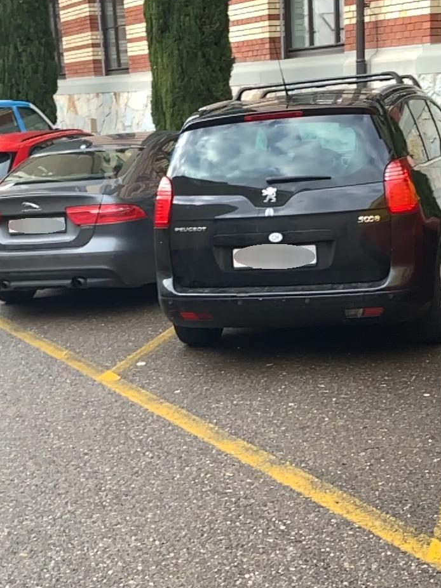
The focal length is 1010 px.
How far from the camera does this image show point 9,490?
14.2 feet

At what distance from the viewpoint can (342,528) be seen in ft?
12.3

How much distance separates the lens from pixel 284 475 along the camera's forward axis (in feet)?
14.1

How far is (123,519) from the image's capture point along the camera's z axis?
3992 mm

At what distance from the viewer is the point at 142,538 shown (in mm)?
3814

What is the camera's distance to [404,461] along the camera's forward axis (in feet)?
14.3
